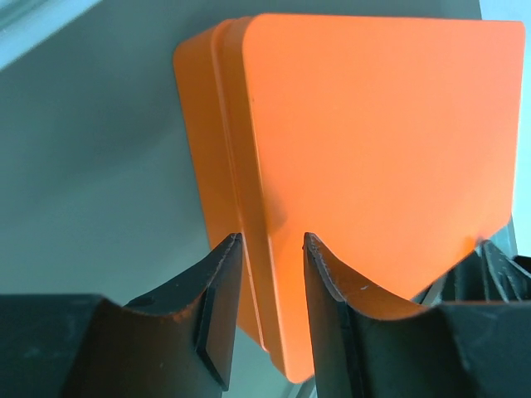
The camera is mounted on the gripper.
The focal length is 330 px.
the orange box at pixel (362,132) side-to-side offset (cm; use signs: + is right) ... 5.2
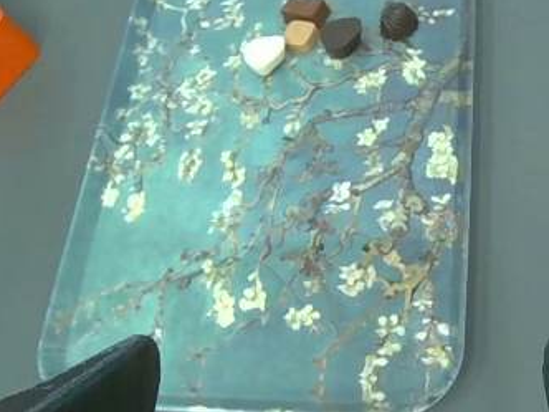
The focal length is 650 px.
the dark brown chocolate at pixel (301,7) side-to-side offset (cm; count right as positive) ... -4.6
